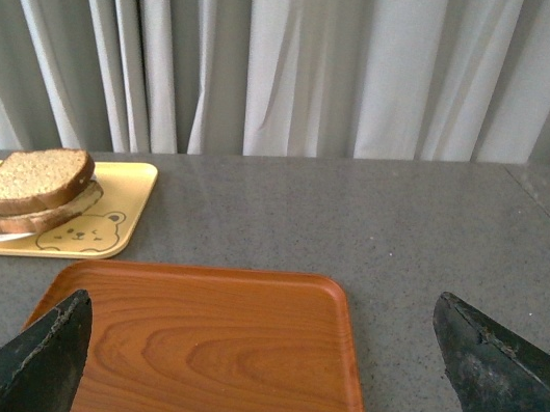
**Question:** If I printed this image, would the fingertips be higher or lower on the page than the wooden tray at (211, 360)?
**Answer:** The fingertips are higher in the image.

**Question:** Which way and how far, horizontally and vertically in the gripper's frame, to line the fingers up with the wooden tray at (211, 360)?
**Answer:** Move the gripper 0.9 inches left and 8.9 inches down.

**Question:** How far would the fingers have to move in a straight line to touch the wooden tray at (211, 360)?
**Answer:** Distance is 11.2 inches.

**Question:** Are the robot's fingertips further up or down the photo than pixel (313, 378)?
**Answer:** The robot's fingertips are further up in the photo.

